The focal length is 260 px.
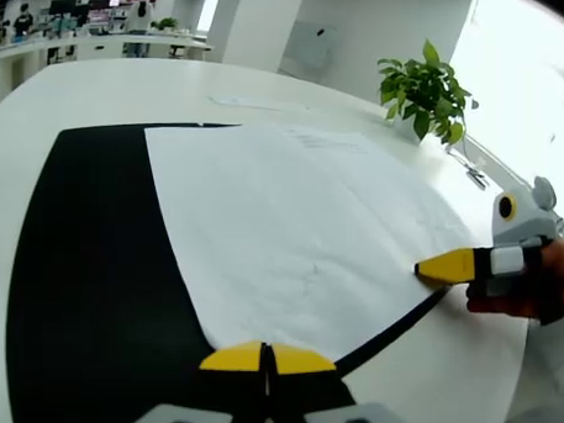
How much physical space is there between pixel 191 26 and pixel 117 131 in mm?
7565

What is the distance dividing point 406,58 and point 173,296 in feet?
9.683

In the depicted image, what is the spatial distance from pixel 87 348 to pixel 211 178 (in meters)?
0.170

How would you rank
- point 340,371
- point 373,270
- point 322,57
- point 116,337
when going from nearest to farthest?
point 116,337 < point 340,371 < point 373,270 < point 322,57

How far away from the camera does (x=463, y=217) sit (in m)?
0.400

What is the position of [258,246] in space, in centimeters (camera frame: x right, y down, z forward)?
(-1.6, 2.3, 17.4)

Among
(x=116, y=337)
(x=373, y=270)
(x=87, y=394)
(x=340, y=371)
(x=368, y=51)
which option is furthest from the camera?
(x=368, y=51)

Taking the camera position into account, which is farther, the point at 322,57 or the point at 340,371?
the point at 322,57

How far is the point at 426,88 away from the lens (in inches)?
28.68

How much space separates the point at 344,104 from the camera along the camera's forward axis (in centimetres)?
91.0

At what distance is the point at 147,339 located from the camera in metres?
0.102

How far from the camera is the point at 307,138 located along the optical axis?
1.210ft

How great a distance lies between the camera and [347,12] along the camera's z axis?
2487 mm

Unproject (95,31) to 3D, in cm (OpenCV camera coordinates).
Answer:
(-227.7, -235.1, 204.3)

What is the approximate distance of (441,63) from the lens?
711mm

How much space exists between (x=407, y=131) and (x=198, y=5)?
7.268 metres

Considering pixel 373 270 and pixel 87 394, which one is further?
pixel 373 270

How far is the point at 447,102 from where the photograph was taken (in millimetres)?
658

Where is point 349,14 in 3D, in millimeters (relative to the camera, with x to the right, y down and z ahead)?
(888, -2455, 2468)

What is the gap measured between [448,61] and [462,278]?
2705 millimetres

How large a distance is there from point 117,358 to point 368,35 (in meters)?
3.302

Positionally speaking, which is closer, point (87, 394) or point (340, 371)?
point (87, 394)

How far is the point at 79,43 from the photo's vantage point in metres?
1.240
